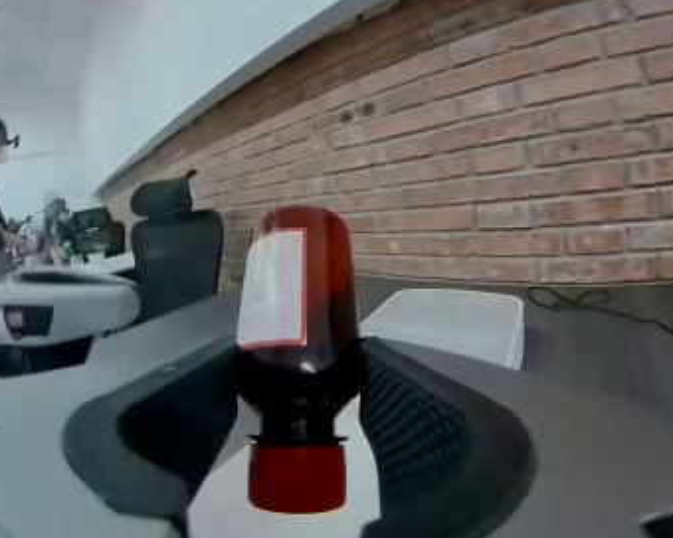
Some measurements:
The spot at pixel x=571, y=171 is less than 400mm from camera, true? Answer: no
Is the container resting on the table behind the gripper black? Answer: No, the container is white.
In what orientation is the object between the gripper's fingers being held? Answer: It is being held upside down, with its cap pointing downward.
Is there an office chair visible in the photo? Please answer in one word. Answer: Yes
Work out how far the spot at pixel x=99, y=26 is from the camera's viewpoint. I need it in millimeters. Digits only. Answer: 1716
